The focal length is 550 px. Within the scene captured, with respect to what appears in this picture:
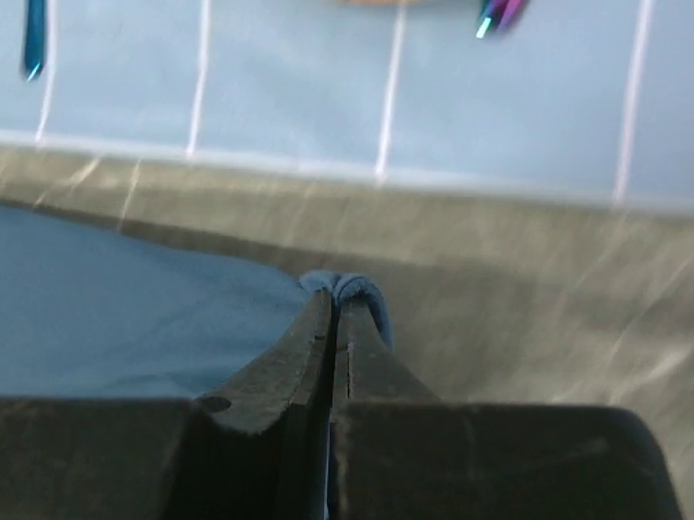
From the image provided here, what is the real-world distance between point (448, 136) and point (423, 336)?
3.08 inches

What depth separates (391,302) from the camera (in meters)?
0.219

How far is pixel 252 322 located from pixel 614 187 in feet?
0.471

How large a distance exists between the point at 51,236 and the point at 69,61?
0.265 feet

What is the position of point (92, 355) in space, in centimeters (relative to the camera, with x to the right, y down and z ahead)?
(-11.9, 4.5, 25.8)

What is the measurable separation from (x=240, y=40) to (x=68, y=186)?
112 millimetres

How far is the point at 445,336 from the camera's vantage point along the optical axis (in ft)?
0.702

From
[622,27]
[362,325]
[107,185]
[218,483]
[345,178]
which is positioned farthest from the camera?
[107,185]

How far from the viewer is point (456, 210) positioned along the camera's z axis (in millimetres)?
204

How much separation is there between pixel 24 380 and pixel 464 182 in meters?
0.237

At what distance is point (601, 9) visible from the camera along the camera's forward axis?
0.175 metres

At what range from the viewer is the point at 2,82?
25.9 cm

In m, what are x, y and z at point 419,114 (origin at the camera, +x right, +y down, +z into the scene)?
(0.027, -0.054, 0.199)

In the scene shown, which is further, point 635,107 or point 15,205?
point 15,205

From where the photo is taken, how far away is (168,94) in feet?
0.758

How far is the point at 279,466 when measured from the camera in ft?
0.165

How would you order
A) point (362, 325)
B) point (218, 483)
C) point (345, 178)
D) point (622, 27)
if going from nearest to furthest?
point (218, 483) < point (362, 325) < point (622, 27) < point (345, 178)

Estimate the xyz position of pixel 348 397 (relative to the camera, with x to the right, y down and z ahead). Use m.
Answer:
(0.000, 0.020, 0.079)

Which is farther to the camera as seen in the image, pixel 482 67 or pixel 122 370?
pixel 122 370

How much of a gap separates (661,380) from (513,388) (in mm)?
52

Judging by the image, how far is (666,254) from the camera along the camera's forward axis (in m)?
0.184

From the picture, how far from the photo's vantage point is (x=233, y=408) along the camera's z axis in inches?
2.89

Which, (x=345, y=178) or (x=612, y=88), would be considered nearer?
(x=612, y=88)
